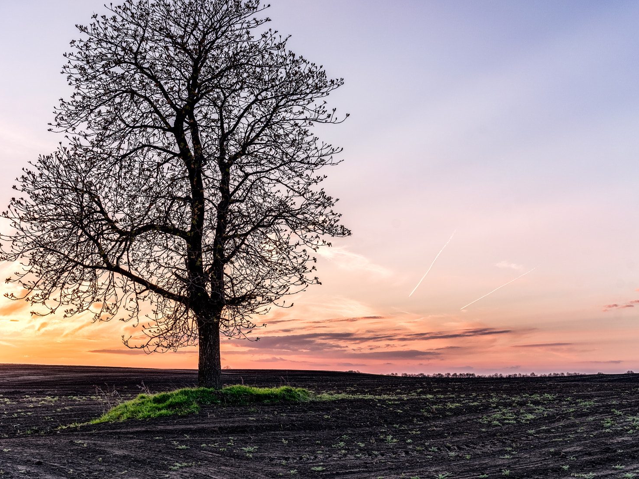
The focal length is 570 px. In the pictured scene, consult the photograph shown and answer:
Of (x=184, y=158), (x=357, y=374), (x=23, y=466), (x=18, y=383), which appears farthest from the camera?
(x=357, y=374)

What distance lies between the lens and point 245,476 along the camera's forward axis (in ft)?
30.8

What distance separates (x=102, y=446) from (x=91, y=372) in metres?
25.3

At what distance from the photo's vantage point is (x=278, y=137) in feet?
56.9

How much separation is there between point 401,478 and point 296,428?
429 cm

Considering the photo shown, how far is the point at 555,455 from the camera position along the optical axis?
1031cm

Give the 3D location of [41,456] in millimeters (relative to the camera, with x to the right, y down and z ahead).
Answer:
(-4908, 3833, 10170)

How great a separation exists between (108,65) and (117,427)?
10605 mm

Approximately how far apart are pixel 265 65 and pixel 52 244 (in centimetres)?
811

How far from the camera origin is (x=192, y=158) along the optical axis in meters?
17.2

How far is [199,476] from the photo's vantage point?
9314mm

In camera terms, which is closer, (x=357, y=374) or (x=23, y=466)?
(x=23, y=466)

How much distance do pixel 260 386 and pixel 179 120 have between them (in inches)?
416

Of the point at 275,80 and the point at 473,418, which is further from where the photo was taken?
the point at 275,80

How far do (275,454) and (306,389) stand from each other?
9.28m

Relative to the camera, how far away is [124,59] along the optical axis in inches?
685

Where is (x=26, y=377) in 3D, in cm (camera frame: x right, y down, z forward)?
(-1506, 710, 2961)

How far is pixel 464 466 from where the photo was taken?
9825 mm

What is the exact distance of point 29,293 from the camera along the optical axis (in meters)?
15.4

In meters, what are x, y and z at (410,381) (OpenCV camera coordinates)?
(4.34, 6.80, 26.84)

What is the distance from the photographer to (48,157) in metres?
15.7

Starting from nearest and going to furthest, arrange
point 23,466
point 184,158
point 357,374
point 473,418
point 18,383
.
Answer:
point 23,466 → point 473,418 → point 184,158 → point 18,383 → point 357,374
